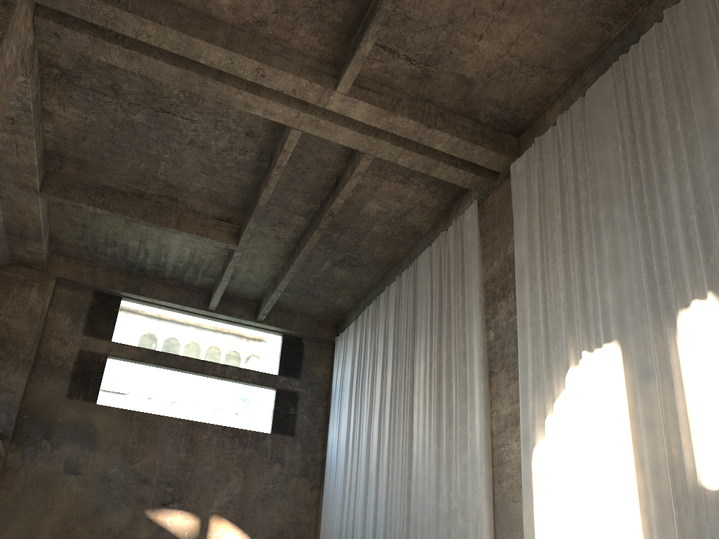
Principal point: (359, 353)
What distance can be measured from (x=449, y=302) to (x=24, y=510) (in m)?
11.0

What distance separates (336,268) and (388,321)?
2.27 meters

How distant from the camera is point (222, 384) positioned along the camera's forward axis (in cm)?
4546

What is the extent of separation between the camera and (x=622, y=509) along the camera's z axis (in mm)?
7175

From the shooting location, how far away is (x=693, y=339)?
6797 mm

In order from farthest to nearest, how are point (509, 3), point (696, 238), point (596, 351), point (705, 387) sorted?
point (509, 3), point (596, 351), point (696, 238), point (705, 387)

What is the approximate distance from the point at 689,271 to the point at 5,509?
48.5 feet

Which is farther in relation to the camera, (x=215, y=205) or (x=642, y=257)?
(x=215, y=205)

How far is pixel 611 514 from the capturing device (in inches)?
288

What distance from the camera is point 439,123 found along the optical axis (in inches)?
425

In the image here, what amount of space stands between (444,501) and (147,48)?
29.1 ft

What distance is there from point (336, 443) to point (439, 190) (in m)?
7.21

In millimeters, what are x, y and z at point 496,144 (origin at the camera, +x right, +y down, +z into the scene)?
(2474, -3770, 11180)

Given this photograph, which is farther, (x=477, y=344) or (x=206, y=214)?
(x=206, y=214)

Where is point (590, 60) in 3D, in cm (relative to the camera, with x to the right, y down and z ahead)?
(368, -467, 983)

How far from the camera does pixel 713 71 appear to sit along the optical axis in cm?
731

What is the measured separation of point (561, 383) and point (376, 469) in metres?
6.09

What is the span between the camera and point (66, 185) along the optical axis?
13365 mm

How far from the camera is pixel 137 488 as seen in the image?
15.7 meters

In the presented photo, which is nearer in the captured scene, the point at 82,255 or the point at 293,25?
the point at 293,25

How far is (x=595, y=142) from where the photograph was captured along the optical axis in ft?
29.8

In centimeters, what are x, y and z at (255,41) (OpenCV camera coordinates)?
(-164, -492, 973)

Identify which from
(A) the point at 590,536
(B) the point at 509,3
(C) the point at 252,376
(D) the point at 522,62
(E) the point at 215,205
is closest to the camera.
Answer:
(A) the point at 590,536
